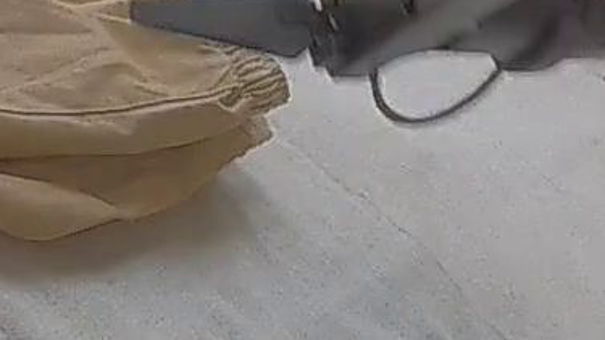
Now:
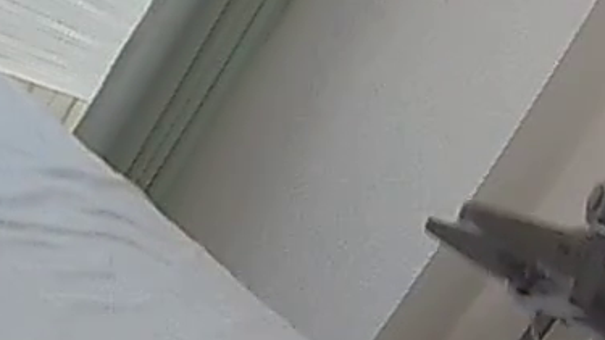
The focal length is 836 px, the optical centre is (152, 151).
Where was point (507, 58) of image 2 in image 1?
out of view
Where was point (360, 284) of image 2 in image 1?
hidden
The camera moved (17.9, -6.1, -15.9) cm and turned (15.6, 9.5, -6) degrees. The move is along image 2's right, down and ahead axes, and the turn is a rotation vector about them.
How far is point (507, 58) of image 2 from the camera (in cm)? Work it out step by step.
Same point in image 1: out of view, so can't triangulate
Estimated depth ≈ 209.0 cm
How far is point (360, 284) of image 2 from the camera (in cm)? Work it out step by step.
Same point in image 1: hidden, so can't triangulate
Estimated depth ≈ 218.9 cm
